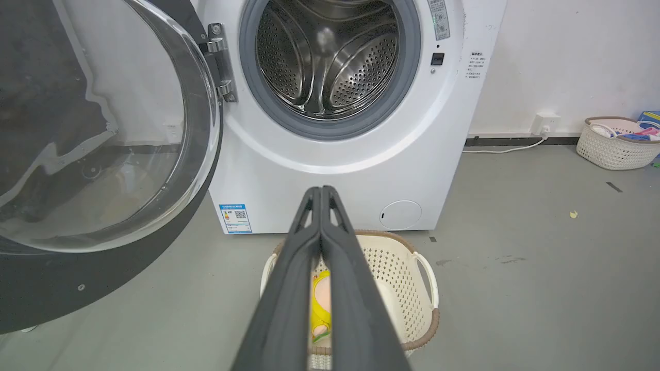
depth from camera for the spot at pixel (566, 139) 116.2 cm.
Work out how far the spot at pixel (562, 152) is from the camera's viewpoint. 112.6 cm.
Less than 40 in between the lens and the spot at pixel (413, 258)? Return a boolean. True
